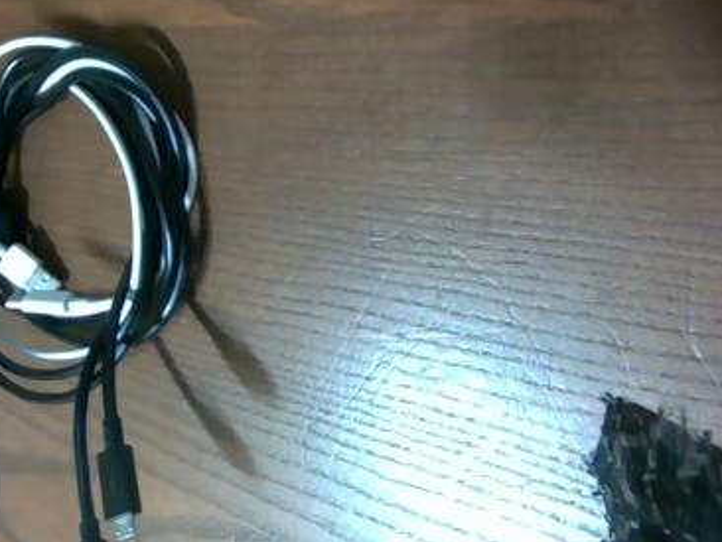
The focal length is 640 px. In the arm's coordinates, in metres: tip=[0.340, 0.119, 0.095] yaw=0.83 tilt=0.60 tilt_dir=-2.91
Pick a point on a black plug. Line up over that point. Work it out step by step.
Black plug: pixel (119, 481)
Spot straight below the gripper: (458, 337)
Offset right in the picture ≈ -0.092 m
Offset up in the picture ≈ -0.049 m
Picture right, in the arm's axes = (cos(yaw), sin(yaw)) = (cos(0.83), sin(0.83)) = (0.675, 0.738)
Picture up, in the arm's axes = (-sin(yaw), cos(yaw)) = (-0.738, 0.675)
Move = offset right × picture right + offset up × picture up = -0.092 × (0.675, 0.738) + (-0.049) × (-0.738, 0.675) = (-0.026, -0.101) m
Target = tip + move = (0.340, 0.119) + (-0.026, -0.101) = (0.314, 0.018) m
Length of the move = √((-0.026)² + (-0.101)²) = 0.104 m
Lined up already (within 0.02 m)? 0.104 ≥ 0.02, so no
